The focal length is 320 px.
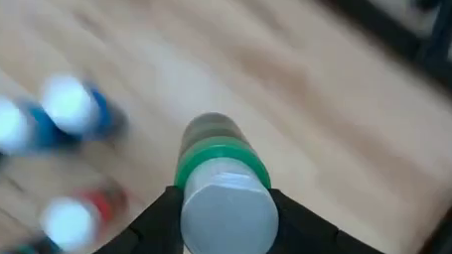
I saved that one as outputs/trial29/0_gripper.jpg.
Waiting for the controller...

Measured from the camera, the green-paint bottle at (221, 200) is 0.085 metres away.
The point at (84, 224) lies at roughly 0.175 metres from the camera.
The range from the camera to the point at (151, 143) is 0.282 metres.
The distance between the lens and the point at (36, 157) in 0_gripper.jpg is 0.269 metres.
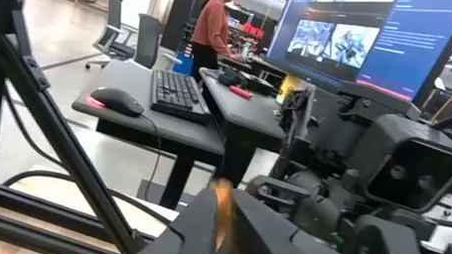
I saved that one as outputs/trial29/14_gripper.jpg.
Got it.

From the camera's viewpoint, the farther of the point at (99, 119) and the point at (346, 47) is the point at (346, 47).
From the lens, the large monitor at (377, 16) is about 0.748 metres away.
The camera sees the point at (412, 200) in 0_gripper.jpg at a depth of 0.303 metres.
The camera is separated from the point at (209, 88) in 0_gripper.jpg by 0.293 metres.
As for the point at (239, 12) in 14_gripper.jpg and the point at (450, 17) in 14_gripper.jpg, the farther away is the point at (239, 12) in 14_gripper.jpg.
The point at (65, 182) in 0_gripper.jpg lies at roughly 0.270 metres from the camera.
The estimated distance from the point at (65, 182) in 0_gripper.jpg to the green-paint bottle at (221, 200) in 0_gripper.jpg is 0.234 metres.
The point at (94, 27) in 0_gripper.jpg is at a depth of 0.287 metres.
